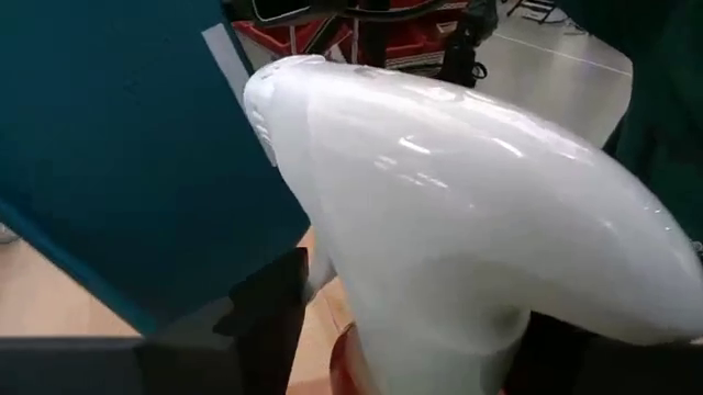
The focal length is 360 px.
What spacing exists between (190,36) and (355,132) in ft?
0.355

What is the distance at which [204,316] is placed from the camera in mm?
64

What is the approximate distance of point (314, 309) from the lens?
35.2cm

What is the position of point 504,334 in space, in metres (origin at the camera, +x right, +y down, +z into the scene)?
(0.029, 0.026, 0.068)

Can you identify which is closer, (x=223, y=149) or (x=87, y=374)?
(x=87, y=374)

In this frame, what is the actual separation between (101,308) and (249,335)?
1.238 feet

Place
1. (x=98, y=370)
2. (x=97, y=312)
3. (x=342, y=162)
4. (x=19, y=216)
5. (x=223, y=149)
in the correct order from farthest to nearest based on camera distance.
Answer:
(x=97, y=312) > (x=223, y=149) > (x=19, y=216) > (x=342, y=162) > (x=98, y=370)

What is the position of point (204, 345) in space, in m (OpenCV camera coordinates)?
(-0.021, 0.021, 0.050)

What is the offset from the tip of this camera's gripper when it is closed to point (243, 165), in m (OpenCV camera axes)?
(-0.058, -0.034, 0.045)

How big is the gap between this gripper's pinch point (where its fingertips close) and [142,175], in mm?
90

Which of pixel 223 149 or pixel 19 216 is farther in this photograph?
pixel 223 149

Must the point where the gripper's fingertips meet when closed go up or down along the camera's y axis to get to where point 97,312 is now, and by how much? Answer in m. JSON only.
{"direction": "down", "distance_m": 0.090}

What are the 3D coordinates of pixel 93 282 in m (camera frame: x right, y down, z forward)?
(-0.087, 0.027, 0.118)

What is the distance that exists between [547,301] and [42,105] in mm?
135

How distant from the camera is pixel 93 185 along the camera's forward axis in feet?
0.368

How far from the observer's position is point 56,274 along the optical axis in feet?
1.247

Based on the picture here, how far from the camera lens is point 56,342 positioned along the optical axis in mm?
35

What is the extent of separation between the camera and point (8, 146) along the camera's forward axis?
9.6 cm

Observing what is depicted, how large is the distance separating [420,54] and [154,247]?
2442mm

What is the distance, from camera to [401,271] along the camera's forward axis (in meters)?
0.066

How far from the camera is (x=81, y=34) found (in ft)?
0.347

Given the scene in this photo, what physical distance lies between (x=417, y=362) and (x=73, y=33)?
131 millimetres

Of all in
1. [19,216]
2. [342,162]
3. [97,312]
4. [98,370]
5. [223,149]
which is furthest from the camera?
[97,312]

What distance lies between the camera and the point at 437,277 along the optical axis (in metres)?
0.063

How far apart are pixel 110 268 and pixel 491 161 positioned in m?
0.127

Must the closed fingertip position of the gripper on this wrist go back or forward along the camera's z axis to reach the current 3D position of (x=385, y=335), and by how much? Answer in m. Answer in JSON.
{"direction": "back", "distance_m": 0.035}

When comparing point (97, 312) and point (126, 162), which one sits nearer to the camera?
point (126, 162)
